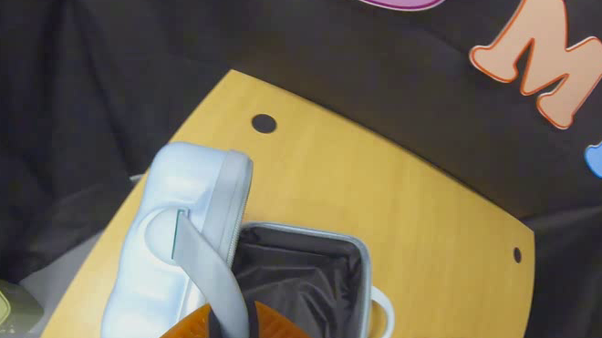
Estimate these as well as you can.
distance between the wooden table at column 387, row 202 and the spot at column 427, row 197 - 5.2 inches
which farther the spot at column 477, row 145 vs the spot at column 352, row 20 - the spot at column 477, row 145
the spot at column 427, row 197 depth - 25.7 inches
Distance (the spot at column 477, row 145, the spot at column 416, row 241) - 11.8 inches
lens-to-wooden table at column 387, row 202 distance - 23.7 inches
